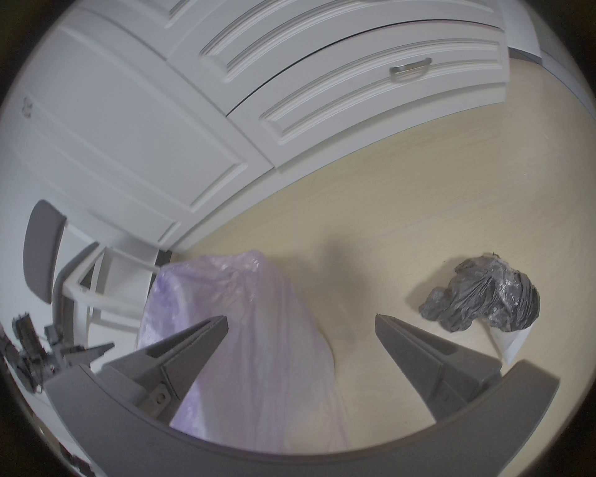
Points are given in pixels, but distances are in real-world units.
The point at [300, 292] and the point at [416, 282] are 22 centimeters apart.
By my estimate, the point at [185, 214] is 53 centimeters from the camera.
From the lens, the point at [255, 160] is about 39 centimeters away.
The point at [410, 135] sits 32 centimeters from the camera.
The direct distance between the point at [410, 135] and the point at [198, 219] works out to 74 centimeters.
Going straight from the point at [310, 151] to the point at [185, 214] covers 49 centimeters.
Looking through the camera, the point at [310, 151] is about 39 centimeters away.
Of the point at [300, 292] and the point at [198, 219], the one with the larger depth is the point at [198, 219].
